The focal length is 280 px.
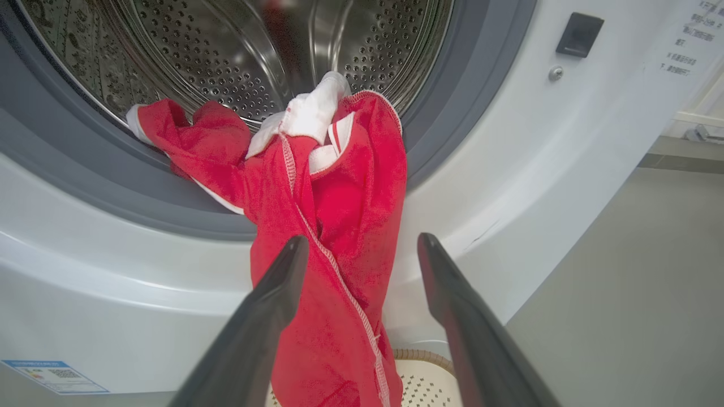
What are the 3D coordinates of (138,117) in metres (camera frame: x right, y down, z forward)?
(-0.182, -0.066, 0.219)

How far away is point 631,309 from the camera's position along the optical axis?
0.554m

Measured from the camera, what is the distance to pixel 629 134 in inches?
7.09

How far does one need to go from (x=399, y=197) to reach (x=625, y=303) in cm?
70.1

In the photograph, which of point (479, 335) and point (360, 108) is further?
point (360, 108)

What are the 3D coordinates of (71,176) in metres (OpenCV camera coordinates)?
(-0.188, -0.015, 0.171)

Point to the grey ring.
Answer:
(464, 85)

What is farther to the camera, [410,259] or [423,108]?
[410,259]

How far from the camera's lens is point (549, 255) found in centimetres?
26.1

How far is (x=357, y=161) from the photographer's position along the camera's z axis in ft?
0.580

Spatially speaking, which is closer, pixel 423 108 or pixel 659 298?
pixel 423 108

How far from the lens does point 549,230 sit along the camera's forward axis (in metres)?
0.236

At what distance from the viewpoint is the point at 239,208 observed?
0.213m

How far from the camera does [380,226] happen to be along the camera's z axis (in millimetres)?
179

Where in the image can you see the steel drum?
(227, 51)

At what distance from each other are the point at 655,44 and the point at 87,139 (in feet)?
1.195

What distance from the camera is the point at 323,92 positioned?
19.9cm

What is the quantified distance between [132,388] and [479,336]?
49.7 cm

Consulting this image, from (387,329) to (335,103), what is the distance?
255 mm
